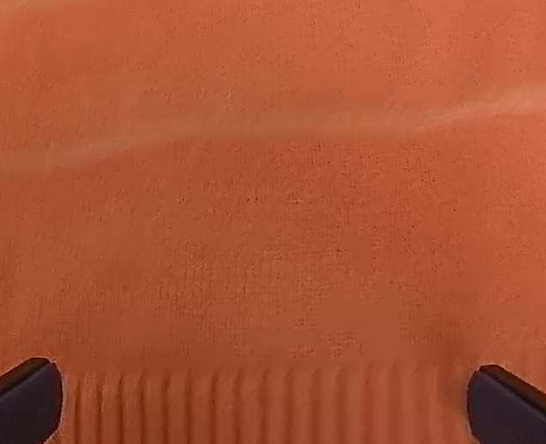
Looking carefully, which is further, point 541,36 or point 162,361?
point 541,36

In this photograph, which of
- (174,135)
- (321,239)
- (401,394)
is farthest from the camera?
(174,135)

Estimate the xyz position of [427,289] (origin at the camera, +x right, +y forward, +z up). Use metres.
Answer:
(0.042, 0.171, -0.018)

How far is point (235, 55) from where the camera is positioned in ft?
0.718

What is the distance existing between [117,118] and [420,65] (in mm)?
105

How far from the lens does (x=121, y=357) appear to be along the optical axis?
0.580ft

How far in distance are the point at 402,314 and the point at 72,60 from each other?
6.17 inches

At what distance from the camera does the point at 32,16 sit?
0.251 meters

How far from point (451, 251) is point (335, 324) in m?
0.039

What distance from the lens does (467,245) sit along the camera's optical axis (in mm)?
174

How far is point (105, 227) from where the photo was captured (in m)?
0.197

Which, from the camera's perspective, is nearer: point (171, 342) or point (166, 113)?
point (171, 342)

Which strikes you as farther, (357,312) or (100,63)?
(100,63)

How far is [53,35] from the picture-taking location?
24.2cm

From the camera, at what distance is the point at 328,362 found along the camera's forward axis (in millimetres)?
167

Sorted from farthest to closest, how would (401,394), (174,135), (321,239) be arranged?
1. (174,135)
2. (321,239)
3. (401,394)

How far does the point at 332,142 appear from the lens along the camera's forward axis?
19.6cm

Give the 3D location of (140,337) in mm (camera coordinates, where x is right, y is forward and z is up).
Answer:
(-38, 179, -33)

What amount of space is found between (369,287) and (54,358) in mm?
95

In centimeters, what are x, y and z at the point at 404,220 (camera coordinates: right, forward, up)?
(3.8, 18.1, 0.0)

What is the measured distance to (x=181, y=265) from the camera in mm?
186
